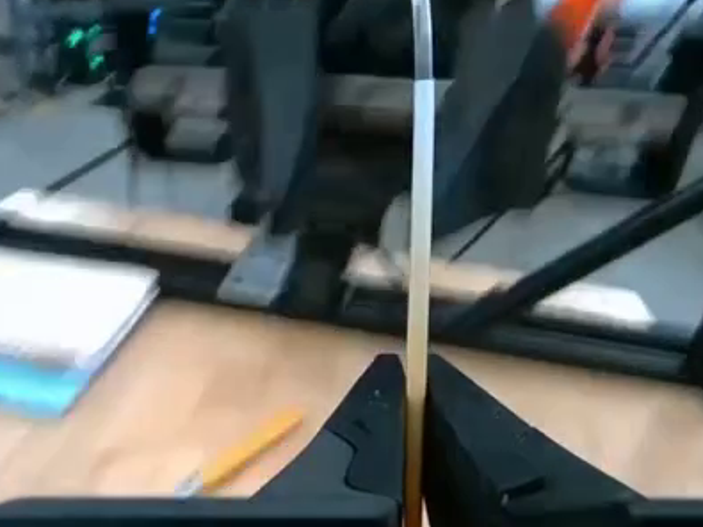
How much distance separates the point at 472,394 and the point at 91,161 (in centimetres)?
349.7

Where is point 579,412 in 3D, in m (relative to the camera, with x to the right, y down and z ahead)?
(0.186, 0.122, 0.465)

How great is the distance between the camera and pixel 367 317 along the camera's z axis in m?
0.520

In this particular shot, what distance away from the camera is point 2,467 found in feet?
1.123

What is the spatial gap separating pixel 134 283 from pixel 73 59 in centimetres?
479.1

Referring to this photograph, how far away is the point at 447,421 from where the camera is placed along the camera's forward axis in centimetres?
7.6

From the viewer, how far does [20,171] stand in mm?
2944

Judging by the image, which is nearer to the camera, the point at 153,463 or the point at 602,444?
the point at 153,463

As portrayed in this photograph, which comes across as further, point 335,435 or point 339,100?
point 339,100

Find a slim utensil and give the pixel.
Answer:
[419, 159]

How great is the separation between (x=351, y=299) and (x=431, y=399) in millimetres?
452

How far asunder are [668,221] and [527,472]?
456mm

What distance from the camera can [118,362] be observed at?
0.444 metres

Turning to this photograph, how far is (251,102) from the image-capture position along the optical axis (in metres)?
0.163

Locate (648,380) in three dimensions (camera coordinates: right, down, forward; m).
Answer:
(0.272, 0.107, 0.520)

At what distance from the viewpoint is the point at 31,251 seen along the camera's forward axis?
0.542 m

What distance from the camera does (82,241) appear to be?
0.563 metres

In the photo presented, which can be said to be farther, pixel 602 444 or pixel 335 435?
pixel 602 444
